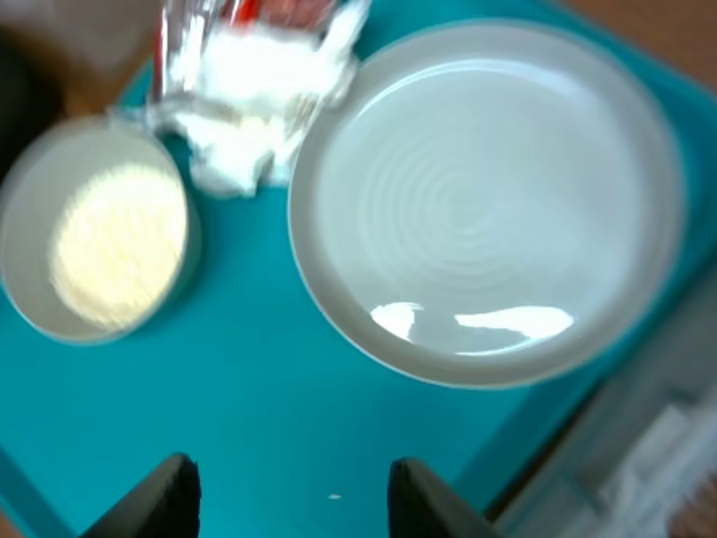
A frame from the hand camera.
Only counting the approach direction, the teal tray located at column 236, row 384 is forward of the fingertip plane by 18.0 cm.
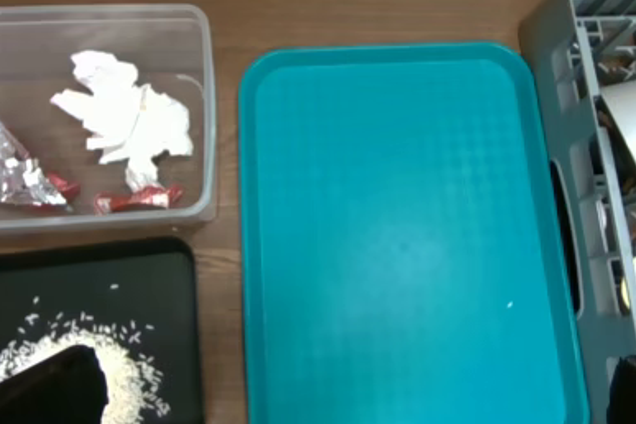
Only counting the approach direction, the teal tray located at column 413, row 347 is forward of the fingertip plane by 30.7 cm.
